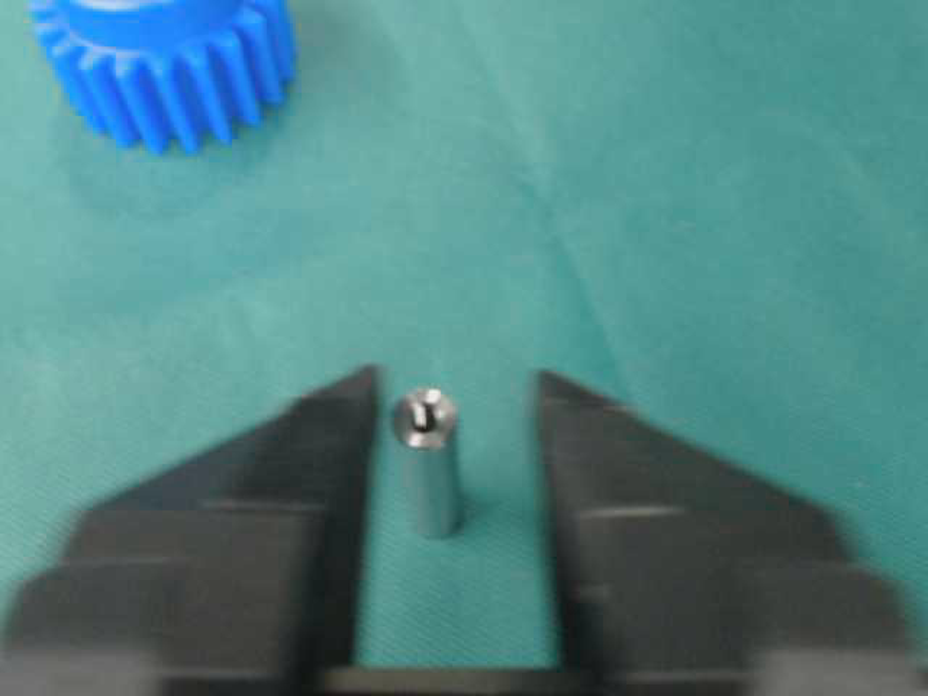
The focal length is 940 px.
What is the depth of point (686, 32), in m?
0.276
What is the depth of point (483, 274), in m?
0.235
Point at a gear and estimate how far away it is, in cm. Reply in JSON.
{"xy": [161, 60], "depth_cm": 23.3}
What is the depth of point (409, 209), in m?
0.245
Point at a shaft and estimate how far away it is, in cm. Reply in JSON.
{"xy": [428, 461], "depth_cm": 16.2}
